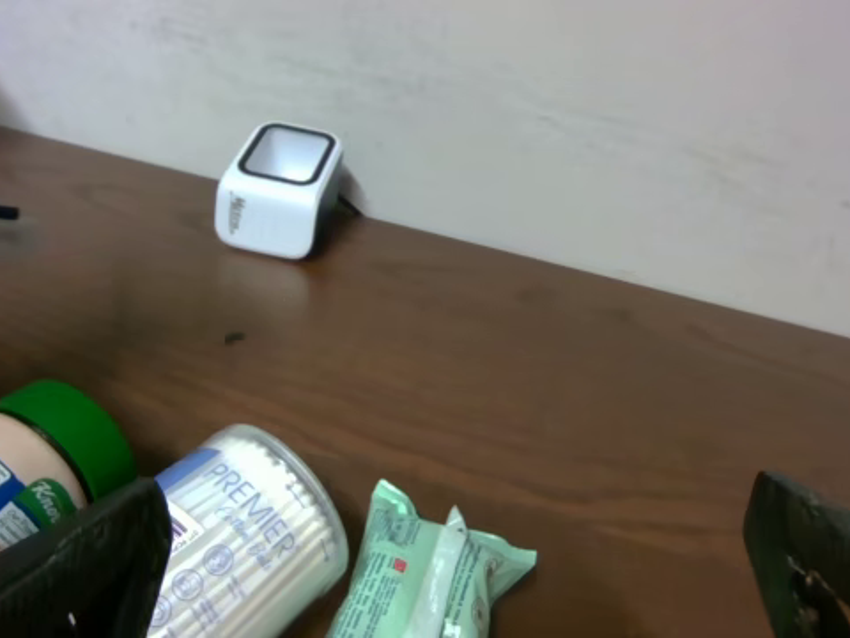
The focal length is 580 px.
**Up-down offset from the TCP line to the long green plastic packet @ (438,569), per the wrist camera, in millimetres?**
down by 124

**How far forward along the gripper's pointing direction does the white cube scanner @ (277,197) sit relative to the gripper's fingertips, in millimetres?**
406

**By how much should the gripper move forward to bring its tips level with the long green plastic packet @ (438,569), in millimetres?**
101

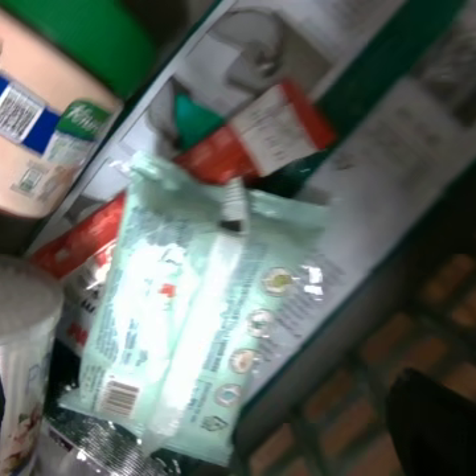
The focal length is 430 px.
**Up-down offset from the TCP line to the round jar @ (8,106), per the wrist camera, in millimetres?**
up by 49

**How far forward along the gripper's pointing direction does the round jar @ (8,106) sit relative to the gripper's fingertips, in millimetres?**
74

